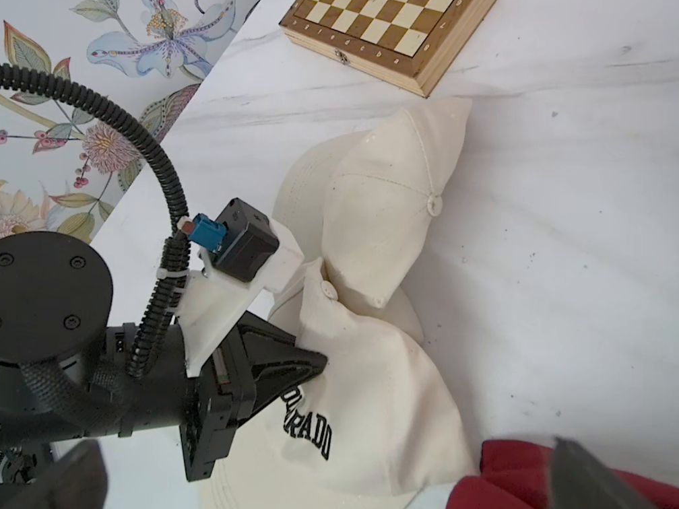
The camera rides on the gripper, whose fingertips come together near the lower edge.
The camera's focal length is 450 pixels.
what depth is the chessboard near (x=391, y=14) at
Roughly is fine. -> The distance from the camera to the chessboard near (x=391, y=14) is 0.46 m.
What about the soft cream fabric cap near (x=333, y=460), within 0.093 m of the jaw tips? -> No.
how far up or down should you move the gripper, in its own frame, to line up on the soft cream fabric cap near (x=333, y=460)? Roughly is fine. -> In the end effector's frame, the vertical correction needed to align with the soft cream fabric cap near (x=333, y=460) is 0.18 m down.
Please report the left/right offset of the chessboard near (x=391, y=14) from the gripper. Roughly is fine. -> Lining my fingers up with the chessboard near (x=391, y=14) takes a sideways move of 0.06 m to the right.
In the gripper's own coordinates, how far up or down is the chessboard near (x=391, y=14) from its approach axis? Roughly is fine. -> According to the wrist camera, the chessboard near (x=391, y=14) sits relative to the claw's center line at 0.05 m up.
